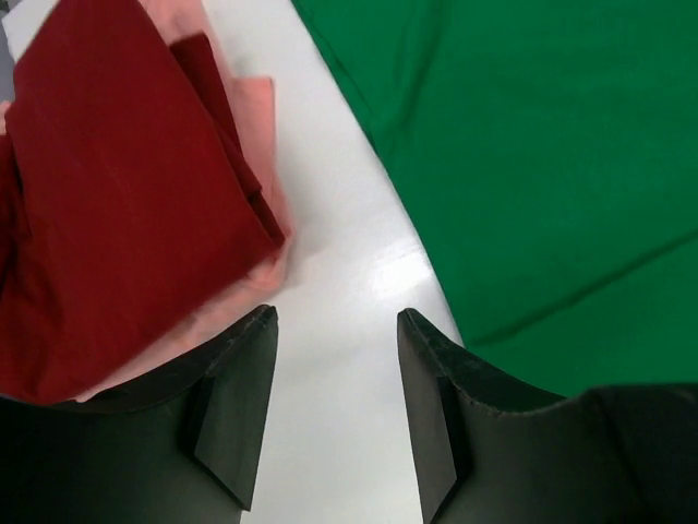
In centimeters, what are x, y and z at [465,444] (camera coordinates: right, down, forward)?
(1.6, 2.5, 6.1)

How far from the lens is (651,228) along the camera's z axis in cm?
22.0

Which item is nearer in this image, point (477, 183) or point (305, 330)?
point (477, 183)

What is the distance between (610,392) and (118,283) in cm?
28.7

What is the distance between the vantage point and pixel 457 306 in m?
0.253

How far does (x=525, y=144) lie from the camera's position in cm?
24.2

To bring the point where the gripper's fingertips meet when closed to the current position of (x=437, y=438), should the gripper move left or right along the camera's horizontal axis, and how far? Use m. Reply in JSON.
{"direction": "right", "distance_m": 0.022}

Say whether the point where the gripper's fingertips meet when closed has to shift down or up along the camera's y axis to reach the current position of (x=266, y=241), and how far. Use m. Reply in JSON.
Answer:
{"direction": "up", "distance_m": 0.031}

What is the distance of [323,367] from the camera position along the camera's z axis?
286mm

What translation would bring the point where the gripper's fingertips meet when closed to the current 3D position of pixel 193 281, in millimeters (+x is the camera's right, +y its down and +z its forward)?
(-85, -9, 94)

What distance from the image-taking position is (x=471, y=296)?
251mm

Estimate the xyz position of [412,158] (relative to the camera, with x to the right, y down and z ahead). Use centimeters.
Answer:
(3.7, -6.7, 26.2)

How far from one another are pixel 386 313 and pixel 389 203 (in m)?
0.070

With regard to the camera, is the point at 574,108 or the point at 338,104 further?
the point at 338,104

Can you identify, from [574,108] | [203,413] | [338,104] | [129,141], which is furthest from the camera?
[338,104]

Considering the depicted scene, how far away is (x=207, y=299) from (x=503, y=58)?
0.743ft

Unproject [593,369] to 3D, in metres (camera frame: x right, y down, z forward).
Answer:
(0.130, 0.055, 0.228)

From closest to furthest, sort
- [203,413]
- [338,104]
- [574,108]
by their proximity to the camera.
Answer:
[203,413]
[574,108]
[338,104]

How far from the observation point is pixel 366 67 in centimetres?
27.3

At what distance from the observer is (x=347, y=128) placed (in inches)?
11.01

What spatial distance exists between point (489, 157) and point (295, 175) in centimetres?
12.7

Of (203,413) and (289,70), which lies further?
(289,70)

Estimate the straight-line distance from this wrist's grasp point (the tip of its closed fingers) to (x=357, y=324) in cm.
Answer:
13.1

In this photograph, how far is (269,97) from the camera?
0.967ft

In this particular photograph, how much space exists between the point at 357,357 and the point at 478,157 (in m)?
0.145

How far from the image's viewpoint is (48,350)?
301 mm

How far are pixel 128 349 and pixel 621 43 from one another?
13.20 inches
